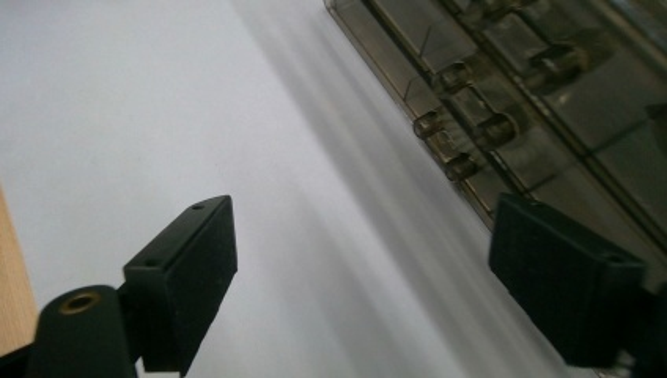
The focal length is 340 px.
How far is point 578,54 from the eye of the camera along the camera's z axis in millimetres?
85

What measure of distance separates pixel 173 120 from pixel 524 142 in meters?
0.167

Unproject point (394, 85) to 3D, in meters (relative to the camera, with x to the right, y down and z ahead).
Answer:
(0.032, -0.054, 0.181)

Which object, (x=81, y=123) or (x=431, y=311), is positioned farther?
(x=81, y=123)

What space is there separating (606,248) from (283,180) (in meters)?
0.133

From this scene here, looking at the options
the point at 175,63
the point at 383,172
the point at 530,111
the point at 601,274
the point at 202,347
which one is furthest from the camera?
the point at 175,63

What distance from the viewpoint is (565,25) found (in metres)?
0.085

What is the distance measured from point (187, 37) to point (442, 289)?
196 mm

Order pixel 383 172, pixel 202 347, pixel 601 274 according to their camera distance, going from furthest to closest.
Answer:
pixel 383 172 > pixel 202 347 > pixel 601 274

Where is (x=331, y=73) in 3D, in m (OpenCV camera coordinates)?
(-0.001, -0.065, 0.192)

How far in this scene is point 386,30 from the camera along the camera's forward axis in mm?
161

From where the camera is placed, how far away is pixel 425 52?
143 millimetres

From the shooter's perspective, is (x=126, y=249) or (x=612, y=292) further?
(x=126, y=249)

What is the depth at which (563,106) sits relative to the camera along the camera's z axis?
0.319ft

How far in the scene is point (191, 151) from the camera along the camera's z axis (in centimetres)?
17.7

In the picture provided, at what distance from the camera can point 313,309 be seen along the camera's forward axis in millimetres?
153

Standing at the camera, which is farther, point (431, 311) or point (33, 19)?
point (33, 19)

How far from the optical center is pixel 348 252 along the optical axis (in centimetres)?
16.0

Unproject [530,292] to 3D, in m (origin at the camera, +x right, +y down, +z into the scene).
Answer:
(0.046, 0.024, 0.079)

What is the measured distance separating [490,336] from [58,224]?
208mm

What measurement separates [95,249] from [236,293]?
72 mm

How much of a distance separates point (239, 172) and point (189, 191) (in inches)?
1.04

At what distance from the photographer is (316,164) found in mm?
175
